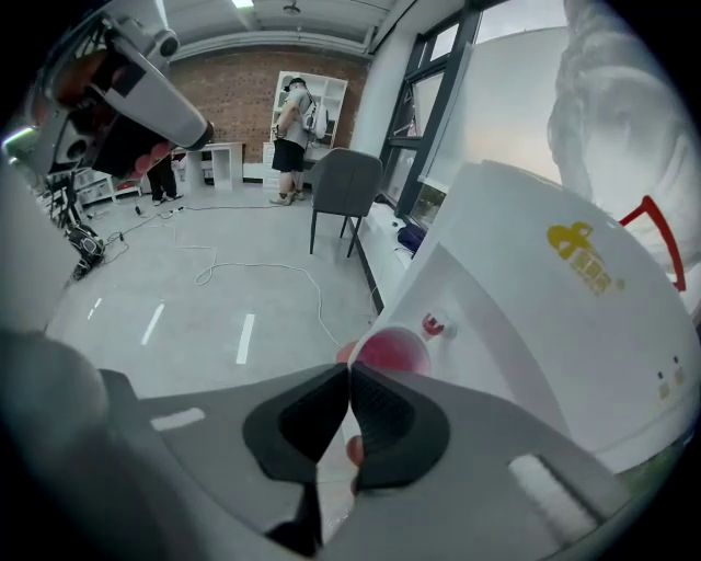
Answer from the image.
The 3D distance between the cup near (393,354) and the surface at (300,185) comes to 2.519 meters.
The image puts the surface at (404,228) at a depth of 1.014 meters.
From the viewpoint of this photo, the cup near (393,354) is 0.133 meters away.
The distance separating the surface at (301,163) and the surface at (368,137) is roughly 0.890 meters.
Out of the surface at (301,163) and the surface at (263,343), closest to the camera is the surface at (263,343).
